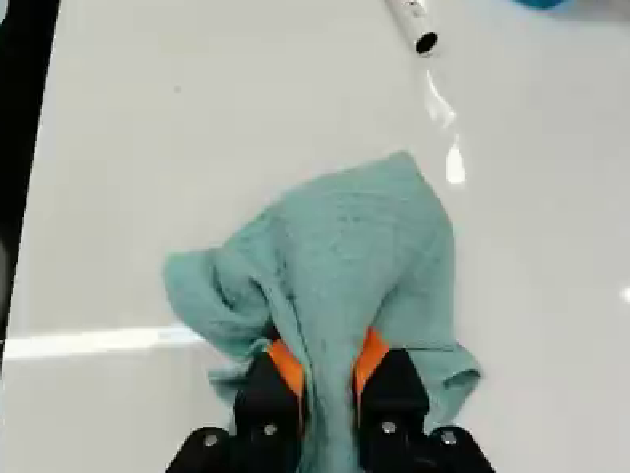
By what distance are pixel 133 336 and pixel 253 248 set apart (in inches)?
4.19

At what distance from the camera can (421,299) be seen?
16.1 centimetres

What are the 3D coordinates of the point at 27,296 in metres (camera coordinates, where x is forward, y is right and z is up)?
(0.220, -0.164, -0.035)

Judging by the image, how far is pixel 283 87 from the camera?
0.28 m

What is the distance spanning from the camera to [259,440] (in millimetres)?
118

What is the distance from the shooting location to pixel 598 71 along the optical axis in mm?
286

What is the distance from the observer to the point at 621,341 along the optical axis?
0.20 metres

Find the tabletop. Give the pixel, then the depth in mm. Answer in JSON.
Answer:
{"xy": [151, 87], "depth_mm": 283}

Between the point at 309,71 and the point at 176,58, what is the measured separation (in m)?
0.10

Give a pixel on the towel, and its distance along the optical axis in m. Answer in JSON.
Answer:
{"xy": [352, 253], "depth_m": 0.144}

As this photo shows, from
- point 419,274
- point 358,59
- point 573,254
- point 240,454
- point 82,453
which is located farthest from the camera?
point 358,59

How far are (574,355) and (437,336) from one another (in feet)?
0.33

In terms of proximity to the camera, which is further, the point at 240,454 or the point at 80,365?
the point at 80,365

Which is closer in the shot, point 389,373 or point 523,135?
point 389,373

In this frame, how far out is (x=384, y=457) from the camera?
11.0 centimetres

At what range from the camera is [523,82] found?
28.2cm

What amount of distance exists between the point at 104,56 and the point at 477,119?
0.883 feet

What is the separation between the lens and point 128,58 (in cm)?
29.4

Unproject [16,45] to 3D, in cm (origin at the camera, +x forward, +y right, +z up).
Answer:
(60.9, -44.4, 28.3)
